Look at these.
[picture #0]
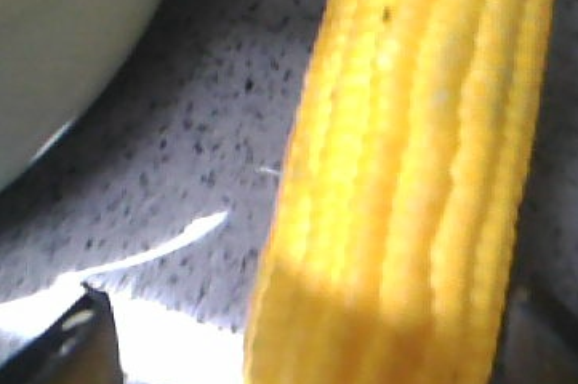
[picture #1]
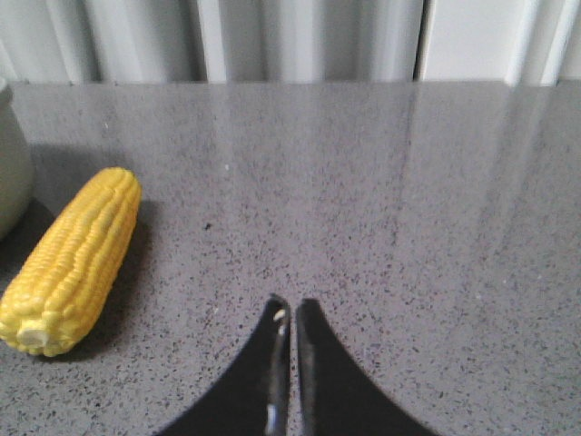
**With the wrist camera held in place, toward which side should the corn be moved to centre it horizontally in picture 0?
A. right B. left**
B

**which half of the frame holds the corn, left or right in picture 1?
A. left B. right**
A

